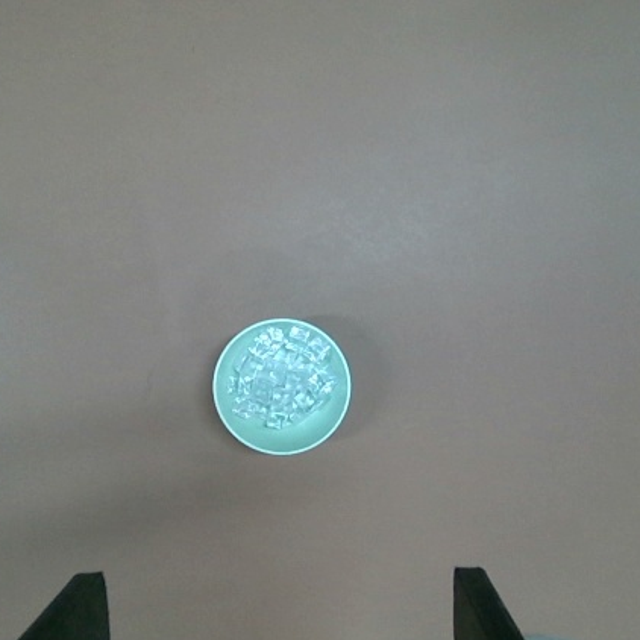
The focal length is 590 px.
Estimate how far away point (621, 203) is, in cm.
61.8
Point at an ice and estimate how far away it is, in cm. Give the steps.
Location: (282, 384)
Edges: (263, 425), (304, 330)
Span in the image = √((304 - 263)² + (425 - 330)²) = 103 px
Physical span ≈ 10.7 cm
Distance = focal length · physical span / span in the image = 590 · 10.7 / 103 = 61.3 cm
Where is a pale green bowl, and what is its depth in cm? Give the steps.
Location: (229, 423)
Edges: (213, 387), (352, 387)
Span in the image = 352 - 213 = 139 px
Physical span ≈ 13.8 cm
Distance = focal length · physical span / span in the image = 590 · 13.8 / 139 = 58.6 cm
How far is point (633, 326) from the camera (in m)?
0.632
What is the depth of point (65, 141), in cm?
58.9
